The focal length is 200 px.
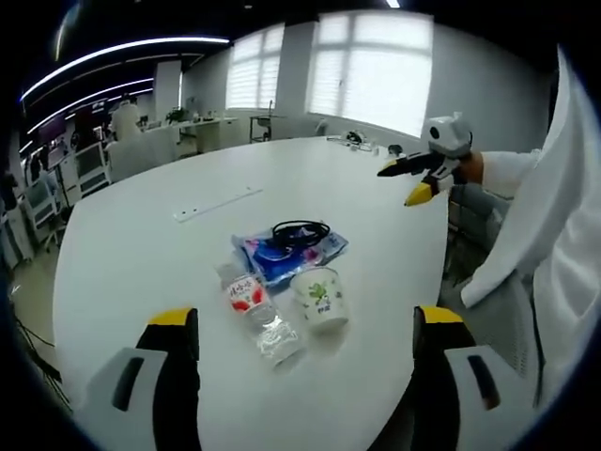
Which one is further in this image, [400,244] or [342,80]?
[342,80]

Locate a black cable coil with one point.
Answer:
[300, 230]

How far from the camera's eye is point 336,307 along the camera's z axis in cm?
23.9

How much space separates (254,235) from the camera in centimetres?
40.7

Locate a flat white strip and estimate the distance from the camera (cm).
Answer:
[216, 200], 54.2 cm

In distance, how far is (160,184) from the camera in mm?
606

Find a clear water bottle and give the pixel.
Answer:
(257, 315)

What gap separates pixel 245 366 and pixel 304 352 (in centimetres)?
8.3

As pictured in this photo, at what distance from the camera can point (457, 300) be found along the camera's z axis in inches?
10.67

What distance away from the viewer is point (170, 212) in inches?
18.24

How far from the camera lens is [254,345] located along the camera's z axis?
229mm

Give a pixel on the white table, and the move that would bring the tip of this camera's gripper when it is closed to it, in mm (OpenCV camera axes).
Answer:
(170, 245), offset (-297, -3, 237)

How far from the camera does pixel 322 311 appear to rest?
0.235 meters

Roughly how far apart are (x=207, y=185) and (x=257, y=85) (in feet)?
11.667

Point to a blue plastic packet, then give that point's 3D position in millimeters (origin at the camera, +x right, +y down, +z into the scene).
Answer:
(291,252), at (-26, 51, 356)

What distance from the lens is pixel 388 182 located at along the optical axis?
84.1cm

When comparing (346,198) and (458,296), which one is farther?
(346,198)

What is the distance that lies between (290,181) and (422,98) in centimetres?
216.1

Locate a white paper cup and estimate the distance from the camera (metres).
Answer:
(320, 298), 0.247 metres

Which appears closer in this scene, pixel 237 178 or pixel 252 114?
pixel 237 178

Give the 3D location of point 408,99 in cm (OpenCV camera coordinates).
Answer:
(122.1, -148.4, 178.0)

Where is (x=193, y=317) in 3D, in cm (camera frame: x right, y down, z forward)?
(-6.2, 5.1, 8.8)

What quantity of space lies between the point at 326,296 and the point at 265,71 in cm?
397.1
